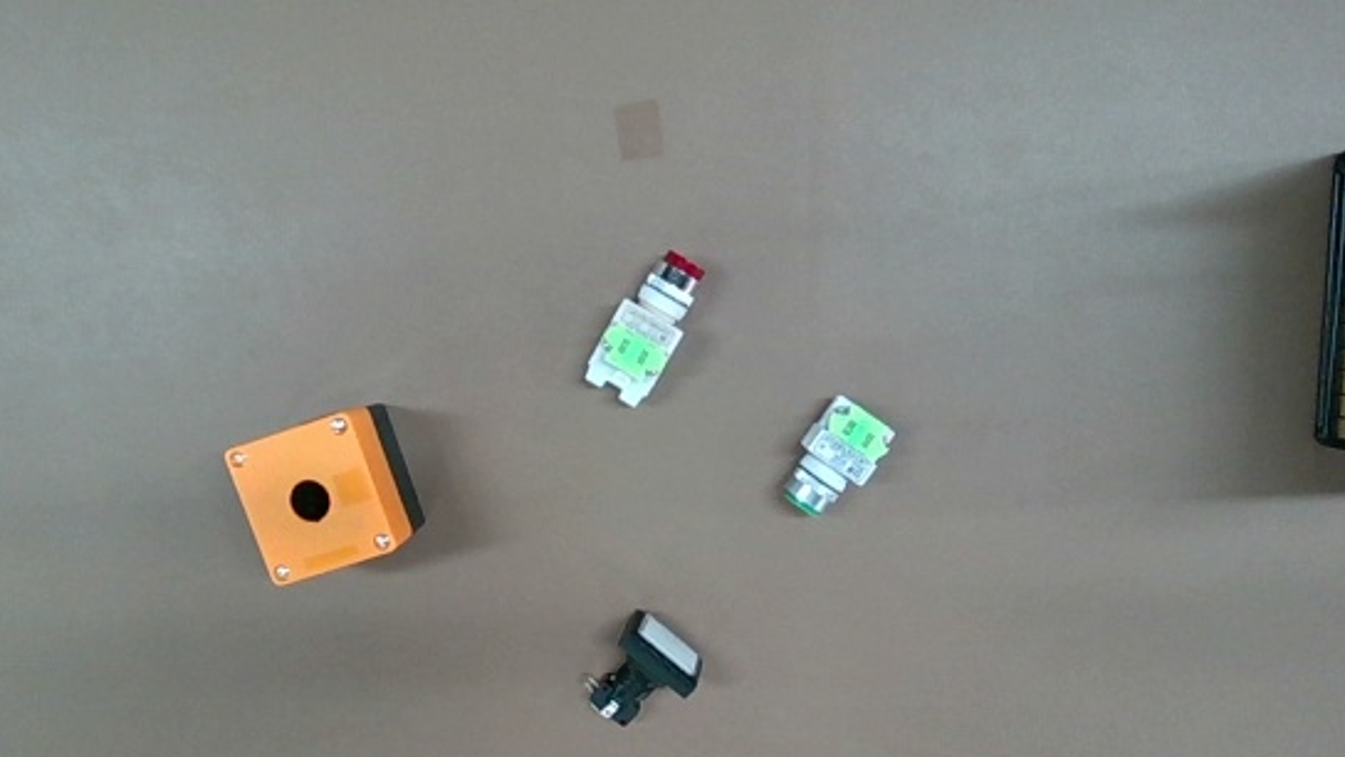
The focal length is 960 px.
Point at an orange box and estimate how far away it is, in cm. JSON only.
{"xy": [327, 488], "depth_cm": 49.1}
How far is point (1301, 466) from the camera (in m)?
0.534
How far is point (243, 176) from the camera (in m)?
0.530
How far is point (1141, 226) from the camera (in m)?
0.515
